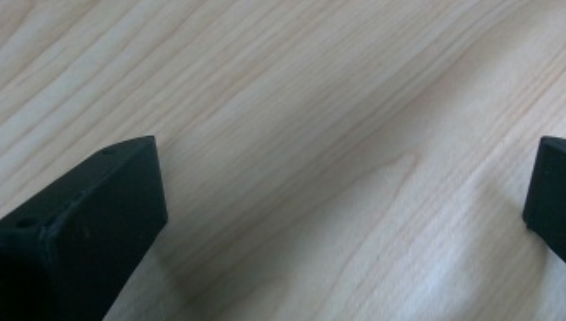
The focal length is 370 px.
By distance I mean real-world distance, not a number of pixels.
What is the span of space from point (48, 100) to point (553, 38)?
0.619ft

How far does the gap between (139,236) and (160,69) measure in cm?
7.8

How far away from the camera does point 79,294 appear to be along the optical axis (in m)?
0.07

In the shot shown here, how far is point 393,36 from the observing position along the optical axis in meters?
0.14

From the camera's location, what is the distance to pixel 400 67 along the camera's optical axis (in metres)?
0.13

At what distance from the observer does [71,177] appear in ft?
0.25

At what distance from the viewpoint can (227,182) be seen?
0.12 m

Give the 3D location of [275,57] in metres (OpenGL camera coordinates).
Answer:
(-0.003, 0.039, -0.139)

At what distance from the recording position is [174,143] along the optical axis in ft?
0.42

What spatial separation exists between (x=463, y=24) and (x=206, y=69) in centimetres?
10.0

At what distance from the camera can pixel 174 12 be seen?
0.498ft

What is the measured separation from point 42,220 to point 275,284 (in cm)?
6.4

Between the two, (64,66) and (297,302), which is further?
(64,66)

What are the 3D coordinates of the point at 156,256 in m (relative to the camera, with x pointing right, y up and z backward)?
(-0.037, -0.028, -0.115)

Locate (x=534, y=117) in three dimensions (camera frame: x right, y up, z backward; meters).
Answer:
(0.086, 0.015, -0.120)

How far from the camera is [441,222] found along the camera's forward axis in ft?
0.36

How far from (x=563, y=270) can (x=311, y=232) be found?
74 millimetres

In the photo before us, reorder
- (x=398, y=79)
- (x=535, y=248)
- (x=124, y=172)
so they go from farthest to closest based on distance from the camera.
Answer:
(x=398, y=79) → (x=535, y=248) → (x=124, y=172)

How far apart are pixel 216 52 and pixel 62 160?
6.5cm

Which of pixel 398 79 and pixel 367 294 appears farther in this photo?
pixel 398 79

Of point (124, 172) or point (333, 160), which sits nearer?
point (124, 172)

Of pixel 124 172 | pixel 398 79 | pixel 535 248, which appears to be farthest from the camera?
pixel 398 79

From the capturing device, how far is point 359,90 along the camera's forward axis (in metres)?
0.13
